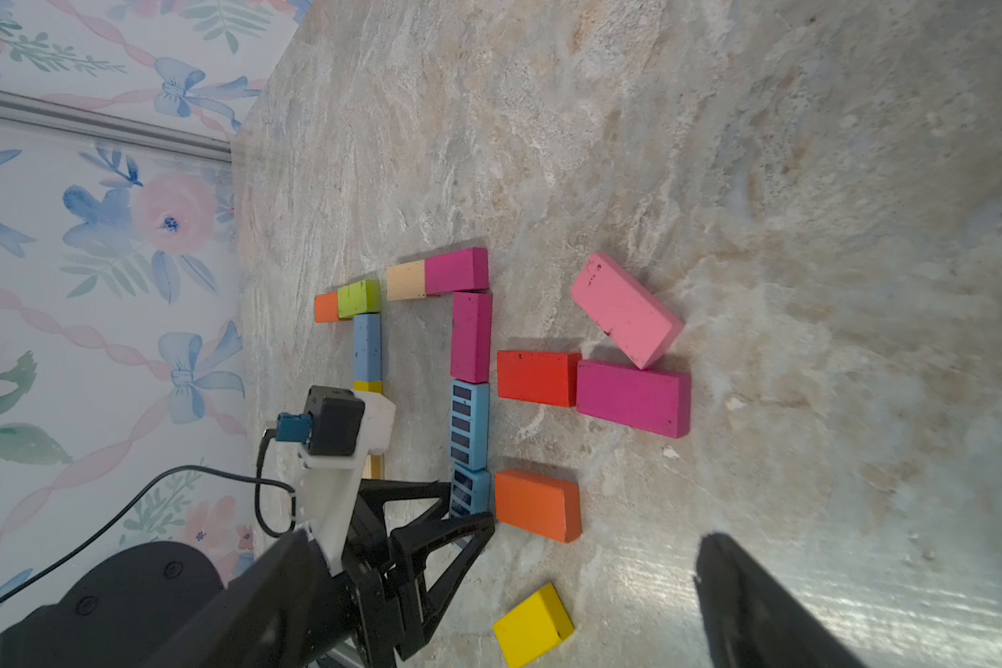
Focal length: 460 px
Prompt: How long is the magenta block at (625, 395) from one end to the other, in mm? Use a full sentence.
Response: The estimate for the length of the magenta block at (625, 395) is 63 millimeters.

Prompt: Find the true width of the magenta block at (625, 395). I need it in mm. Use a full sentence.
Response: Side to side, the width of the magenta block at (625, 395) is about 29 millimeters.

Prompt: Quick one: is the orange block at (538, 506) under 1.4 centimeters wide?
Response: No.

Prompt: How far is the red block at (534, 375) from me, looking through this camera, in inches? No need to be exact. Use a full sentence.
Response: Looking through the camera, the red block at (534, 375) is about 11 inches away.

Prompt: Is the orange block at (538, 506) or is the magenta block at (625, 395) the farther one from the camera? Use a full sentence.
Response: In terms of distance to the camera, between the orange block at (538, 506) and the magenta block at (625, 395) the larger belongs to the orange block.

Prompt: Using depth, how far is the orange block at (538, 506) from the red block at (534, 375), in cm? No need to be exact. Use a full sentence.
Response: The red block at (534, 375) lies at a distance from the orange block at (538, 506) of about 8 centimeters.

